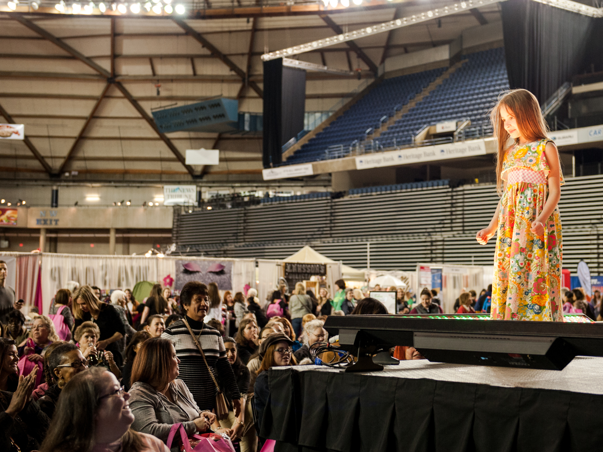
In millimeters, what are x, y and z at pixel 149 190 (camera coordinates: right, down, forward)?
(-7647, -1775, 32254)

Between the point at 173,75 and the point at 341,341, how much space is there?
27.6m

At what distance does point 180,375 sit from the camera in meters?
3.87

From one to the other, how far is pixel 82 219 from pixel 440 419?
104 feet

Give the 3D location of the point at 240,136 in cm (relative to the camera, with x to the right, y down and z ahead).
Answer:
(-297, -433, 3116)

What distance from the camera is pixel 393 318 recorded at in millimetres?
2071

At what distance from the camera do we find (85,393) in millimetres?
1894

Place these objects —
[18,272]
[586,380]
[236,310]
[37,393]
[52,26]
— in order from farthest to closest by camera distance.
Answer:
[52,26]
[18,272]
[236,310]
[37,393]
[586,380]

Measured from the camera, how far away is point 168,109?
1092 inches

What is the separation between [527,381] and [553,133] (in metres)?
17.4

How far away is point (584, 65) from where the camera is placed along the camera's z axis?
814 inches

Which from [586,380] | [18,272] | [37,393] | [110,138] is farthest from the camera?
[110,138]

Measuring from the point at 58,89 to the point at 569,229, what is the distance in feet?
71.8

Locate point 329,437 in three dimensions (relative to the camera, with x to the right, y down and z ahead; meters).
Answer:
(0.09, 0.68, 2.05)

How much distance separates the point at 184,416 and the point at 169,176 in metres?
29.9

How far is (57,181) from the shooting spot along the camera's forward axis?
3198 centimetres

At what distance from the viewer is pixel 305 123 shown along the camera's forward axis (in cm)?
2873

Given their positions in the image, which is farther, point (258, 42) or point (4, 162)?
point (4, 162)

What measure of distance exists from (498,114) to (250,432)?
241 cm

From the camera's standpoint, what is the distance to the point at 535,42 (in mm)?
18713

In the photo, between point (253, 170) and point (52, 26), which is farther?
point (253, 170)

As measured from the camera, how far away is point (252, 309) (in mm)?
8517
